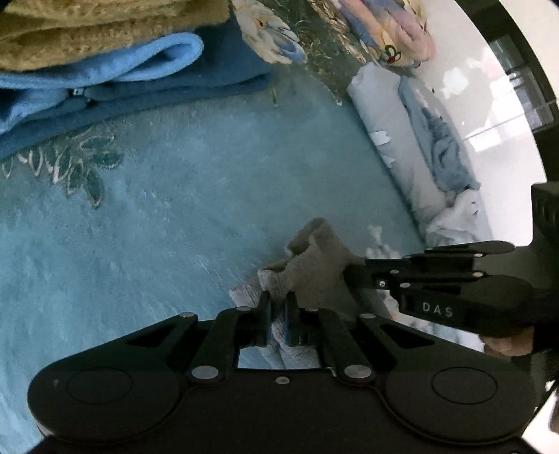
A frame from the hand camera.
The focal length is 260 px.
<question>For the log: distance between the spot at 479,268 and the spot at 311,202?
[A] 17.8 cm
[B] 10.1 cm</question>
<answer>[A] 17.8 cm</answer>
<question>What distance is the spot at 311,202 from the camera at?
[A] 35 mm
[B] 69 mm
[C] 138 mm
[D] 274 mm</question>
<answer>[D] 274 mm</answer>
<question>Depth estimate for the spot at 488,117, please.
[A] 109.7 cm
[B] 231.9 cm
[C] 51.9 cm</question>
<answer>[A] 109.7 cm</answer>
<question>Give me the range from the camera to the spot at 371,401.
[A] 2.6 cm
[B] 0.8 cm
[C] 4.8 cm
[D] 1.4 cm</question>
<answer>[C] 4.8 cm</answer>
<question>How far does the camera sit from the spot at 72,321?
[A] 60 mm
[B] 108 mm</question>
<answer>[B] 108 mm</answer>
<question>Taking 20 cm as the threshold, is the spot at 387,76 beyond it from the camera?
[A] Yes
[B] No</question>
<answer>[A] Yes</answer>
